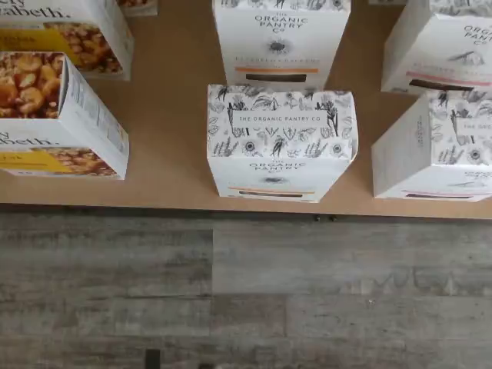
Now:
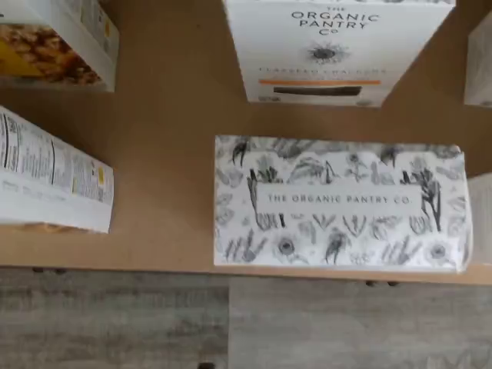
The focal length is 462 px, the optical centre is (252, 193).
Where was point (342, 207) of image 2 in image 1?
[282, 123]
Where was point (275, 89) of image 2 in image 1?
[247, 76]
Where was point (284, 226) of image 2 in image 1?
[248, 135]
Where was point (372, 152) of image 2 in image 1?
[299, 92]
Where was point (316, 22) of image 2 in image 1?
[270, 23]
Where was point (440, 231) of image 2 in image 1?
[337, 136]
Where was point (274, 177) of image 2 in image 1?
[242, 106]
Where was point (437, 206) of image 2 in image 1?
[335, 121]
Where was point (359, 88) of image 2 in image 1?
[304, 75]
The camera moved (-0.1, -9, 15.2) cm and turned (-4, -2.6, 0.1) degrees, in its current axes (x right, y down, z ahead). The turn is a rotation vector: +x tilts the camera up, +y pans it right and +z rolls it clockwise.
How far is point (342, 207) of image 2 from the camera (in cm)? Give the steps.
In image 1: (282, 123)
Lens distortion: small
Without the rotation = (282, 123) rotated by (4, 2.6, -0.1) degrees = (304, 89)
Shift in y = 89 - 207 = -118 px
Pixels from centre = 89 - 193 = -104 px
Depth = (focal length * move down - pixels from centre * move ahead) / shift = (462 * (-9) - (-104) * 15.2) / (-118) = (-4158 - (-1580.8)) / (-118) = -2577.2 / (-118) = 21.8 cm
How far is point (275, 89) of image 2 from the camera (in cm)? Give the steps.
In image 1: (247, 76)
Lens distortion: small
Without the rotation = (247, 76) rotated by (4, 2.6, -0.1) degrees = (268, 41)
Shift in y = 41 - 89 = -48 px
Pixels from centre = 41 - 193 = -152 px
Depth = (focal length * move down - pixels from centre * move ahead) / shift = (462 * (-9) - (-152) * 15.2) / (-48) = (-4158 - (-2310.4)) / (-48) = -1847.6 / (-48) = 38.5 cm
